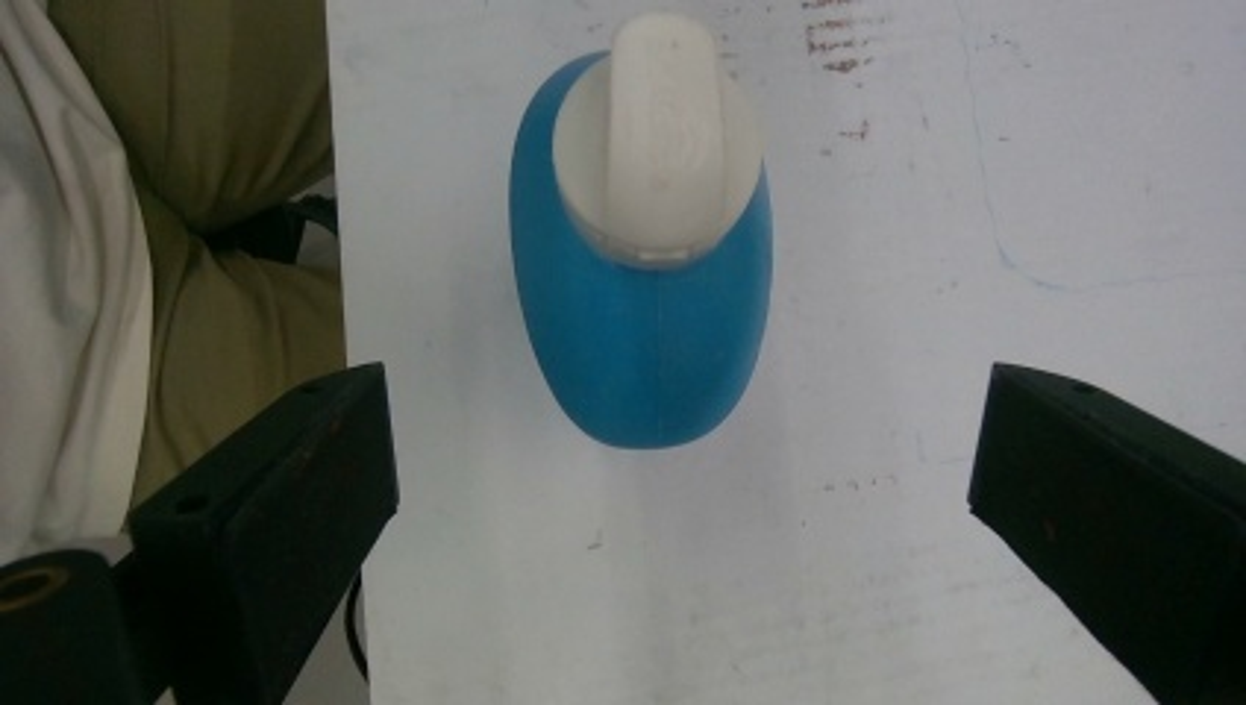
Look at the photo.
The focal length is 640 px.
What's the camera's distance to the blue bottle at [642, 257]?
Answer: Depth: 0.101 m.
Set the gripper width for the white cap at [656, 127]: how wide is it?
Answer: 0.030 m wide.
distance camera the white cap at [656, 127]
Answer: It's roughly 0.091 m from the lens.
